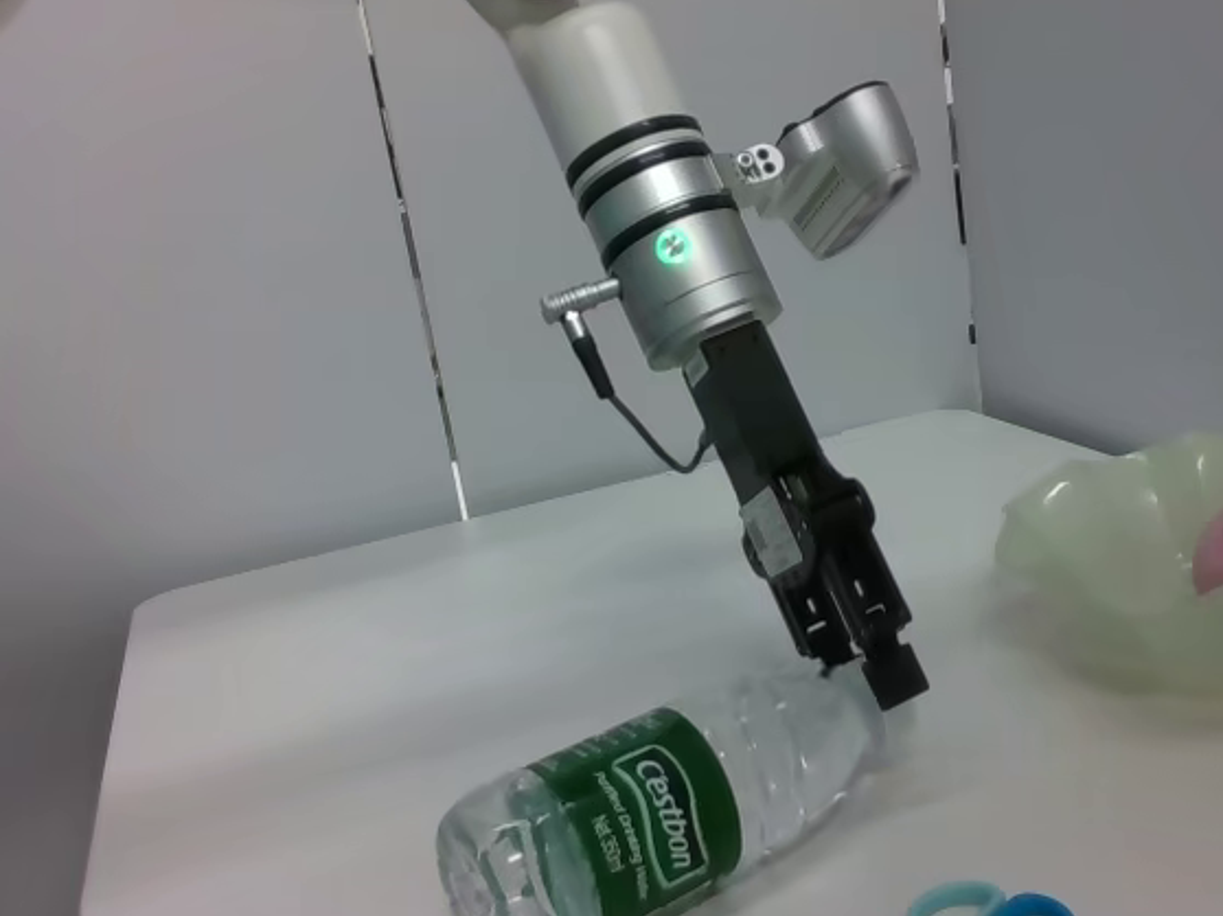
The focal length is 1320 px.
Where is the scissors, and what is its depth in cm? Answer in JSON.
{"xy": [1011, 910], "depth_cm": 40.1}
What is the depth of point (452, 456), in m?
0.931
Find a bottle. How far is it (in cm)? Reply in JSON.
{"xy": [606, 838], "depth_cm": 39.6}
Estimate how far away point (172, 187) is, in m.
0.838
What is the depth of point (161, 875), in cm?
50.9
